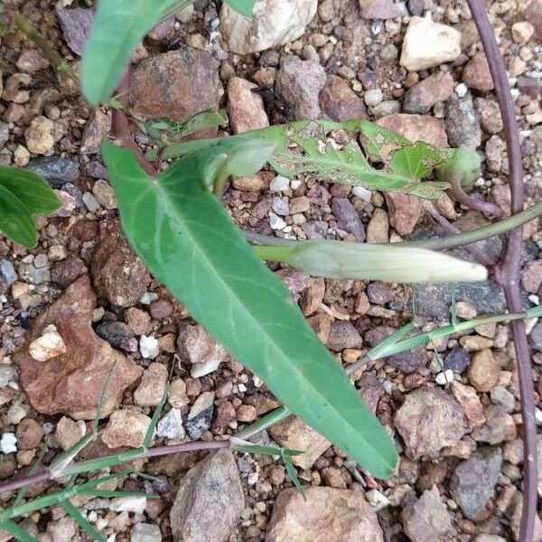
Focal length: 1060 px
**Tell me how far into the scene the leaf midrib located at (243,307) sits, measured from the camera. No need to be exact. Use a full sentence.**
From where the picture was taken, the leaf midrib located at (243,307) is about 23 centimetres away.

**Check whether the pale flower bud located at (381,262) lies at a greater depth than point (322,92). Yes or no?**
no

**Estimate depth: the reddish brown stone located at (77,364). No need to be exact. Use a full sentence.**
Relative to the camera, the reddish brown stone located at (77,364) sits at a depth of 32 centimetres.

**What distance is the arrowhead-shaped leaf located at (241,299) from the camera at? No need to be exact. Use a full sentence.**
The z-distance from the camera to the arrowhead-shaped leaf located at (241,299) is 23 centimetres.

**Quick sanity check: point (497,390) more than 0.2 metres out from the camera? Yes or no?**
yes

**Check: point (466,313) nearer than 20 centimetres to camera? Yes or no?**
no

